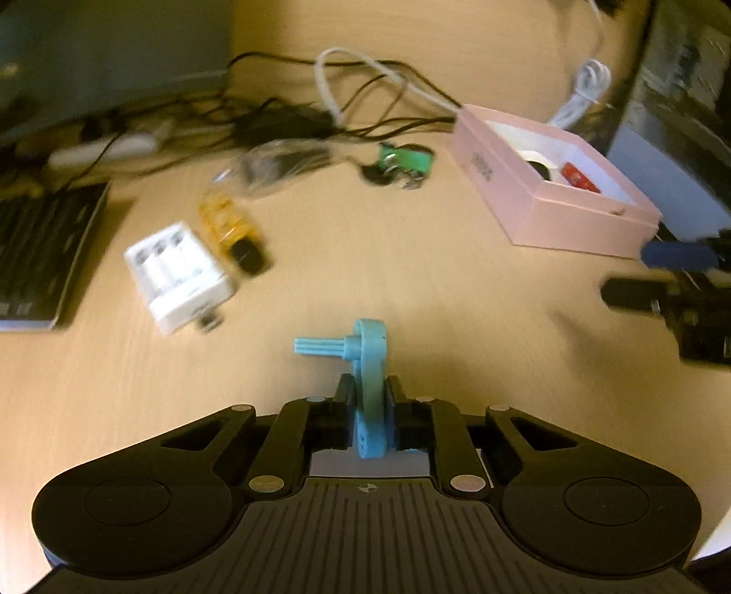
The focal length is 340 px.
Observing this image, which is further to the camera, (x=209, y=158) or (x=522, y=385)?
(x=209, y=158)

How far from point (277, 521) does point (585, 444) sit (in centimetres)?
7.2

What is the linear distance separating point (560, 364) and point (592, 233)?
0.531 feet

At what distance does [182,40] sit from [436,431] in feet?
1.073

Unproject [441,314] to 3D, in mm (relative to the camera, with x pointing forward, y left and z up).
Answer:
(220, -47, -8)

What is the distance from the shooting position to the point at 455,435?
7.7cm

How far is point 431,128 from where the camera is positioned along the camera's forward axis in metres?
0.445

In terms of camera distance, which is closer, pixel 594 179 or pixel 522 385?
pixel 522 385

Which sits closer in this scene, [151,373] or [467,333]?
[151,373]

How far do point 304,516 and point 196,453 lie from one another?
0.103 feet

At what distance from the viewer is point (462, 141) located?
37.0 centimetres

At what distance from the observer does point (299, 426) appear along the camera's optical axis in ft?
0.266

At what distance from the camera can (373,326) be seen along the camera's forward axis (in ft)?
0.493

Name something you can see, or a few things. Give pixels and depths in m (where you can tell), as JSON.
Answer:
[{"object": "keyboard", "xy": [41, 256]}, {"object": "white battery charger", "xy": [181, 277], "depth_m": 0.195}]

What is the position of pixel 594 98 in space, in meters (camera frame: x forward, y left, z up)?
(0.370, -0.345, 0.311)

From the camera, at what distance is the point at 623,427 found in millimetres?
174

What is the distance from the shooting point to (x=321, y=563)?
0.042 meters

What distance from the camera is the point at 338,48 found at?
31.9 centimetres
